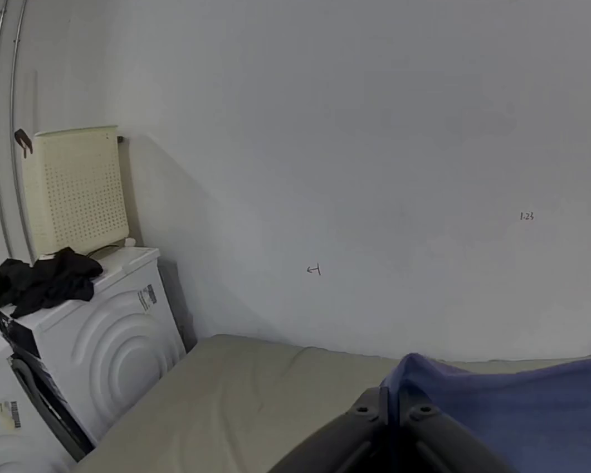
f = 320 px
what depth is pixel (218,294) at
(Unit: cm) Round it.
Looks like 123 cm.
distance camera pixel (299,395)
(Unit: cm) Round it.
Maybe 82 cm.
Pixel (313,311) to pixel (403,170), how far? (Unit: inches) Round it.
I get 22 in.
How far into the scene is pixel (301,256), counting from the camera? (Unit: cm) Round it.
Estimated at 102 cm.
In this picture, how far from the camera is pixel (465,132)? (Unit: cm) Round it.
Around 71 cm.
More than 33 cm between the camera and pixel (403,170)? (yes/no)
Yes
